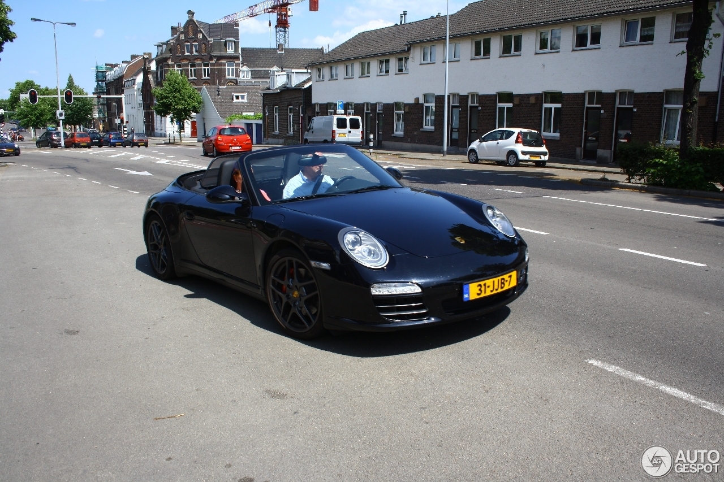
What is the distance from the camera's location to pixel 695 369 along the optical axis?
13.0ft

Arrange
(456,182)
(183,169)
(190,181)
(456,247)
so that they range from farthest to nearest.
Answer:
(183,169) → (456,182) → (190,181) → (456,247)

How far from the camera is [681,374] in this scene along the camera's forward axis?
12.8 ft

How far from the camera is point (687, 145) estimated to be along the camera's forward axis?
52.0 ft

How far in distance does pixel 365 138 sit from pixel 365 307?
1636 inches

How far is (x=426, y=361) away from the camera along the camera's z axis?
4.24 m

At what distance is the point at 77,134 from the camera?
56.7 m

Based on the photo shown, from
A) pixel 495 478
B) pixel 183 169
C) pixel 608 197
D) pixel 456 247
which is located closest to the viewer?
pixel 495 478

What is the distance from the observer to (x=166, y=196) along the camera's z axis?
6590 mm

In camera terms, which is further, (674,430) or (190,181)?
(190,181)

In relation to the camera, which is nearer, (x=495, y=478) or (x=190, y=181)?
(x=495, y=478)

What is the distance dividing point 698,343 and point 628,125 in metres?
24.6

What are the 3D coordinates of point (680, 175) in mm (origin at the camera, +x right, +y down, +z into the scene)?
(7830, -1612, 15398)

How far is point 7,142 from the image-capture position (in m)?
44.6

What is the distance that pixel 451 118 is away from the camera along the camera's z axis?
37.0m

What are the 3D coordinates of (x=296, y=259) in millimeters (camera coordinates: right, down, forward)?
(-480, 133, 4605)

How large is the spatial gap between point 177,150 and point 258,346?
1644 inches

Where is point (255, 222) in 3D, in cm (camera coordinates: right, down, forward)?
(-85, -15, 503)

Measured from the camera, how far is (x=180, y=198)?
249 inches

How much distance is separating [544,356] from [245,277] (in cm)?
248

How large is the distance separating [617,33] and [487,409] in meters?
27.1

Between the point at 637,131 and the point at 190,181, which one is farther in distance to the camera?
the point at 637,131

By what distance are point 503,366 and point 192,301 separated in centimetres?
317
